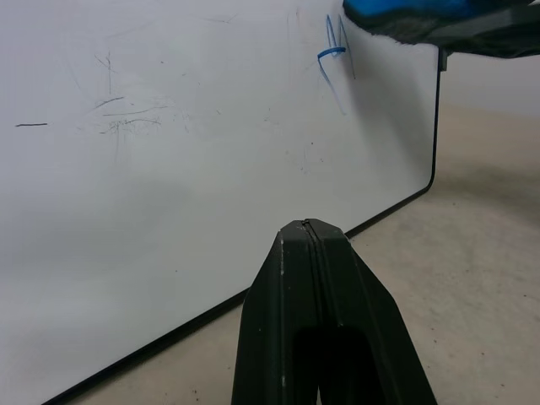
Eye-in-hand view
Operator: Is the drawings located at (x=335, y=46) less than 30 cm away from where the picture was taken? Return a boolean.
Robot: True
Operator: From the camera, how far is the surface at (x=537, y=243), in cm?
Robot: 21.9 cm
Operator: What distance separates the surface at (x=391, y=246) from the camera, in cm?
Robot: 21.4 cm
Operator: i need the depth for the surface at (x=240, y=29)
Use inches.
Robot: 5.3 in
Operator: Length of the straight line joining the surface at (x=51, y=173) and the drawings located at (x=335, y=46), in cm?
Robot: 14.5 cm
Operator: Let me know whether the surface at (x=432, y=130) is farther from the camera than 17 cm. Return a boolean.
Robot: True
